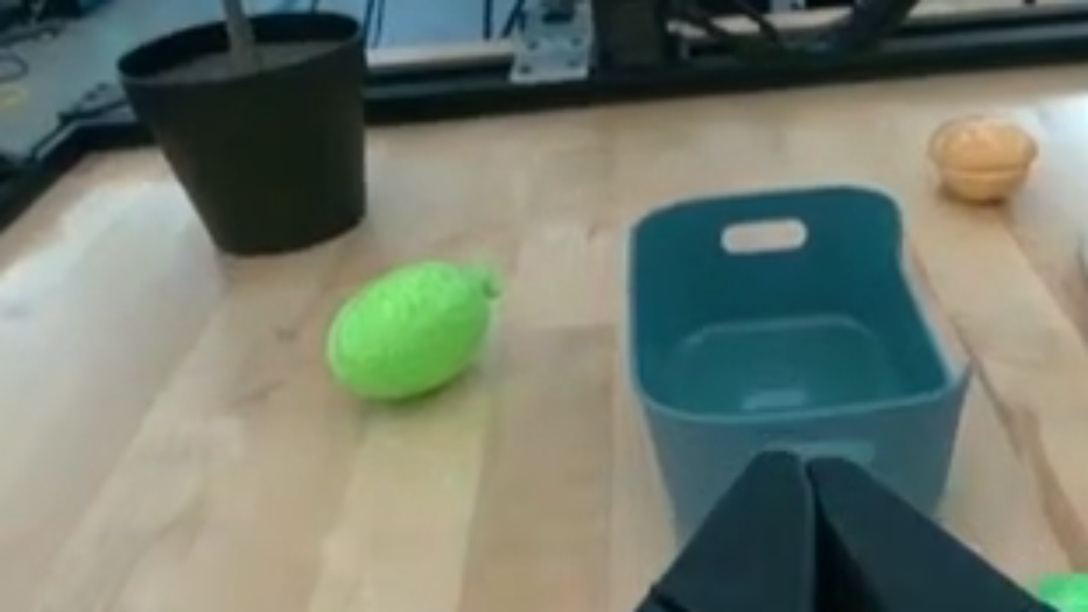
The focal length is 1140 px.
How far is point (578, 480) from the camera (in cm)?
40.1
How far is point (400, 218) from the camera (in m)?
0.61
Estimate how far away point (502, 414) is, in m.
0.44
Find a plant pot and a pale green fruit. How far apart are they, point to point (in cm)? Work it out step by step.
Plant pot: at (260, 124), depth ≈ 53.7 cm
Pale green fruit: at (414, 333), depth ≈ 43.4 cm
Gap across the image ≈ 14.1 cm
Depth gap = 53.7 - 43.4 = 10.3 cm
Total distance = sqrt(gap across the image^2 + depth gap^2) = sqrt(14.1^2 + 10.3^2) = 17.5 cm
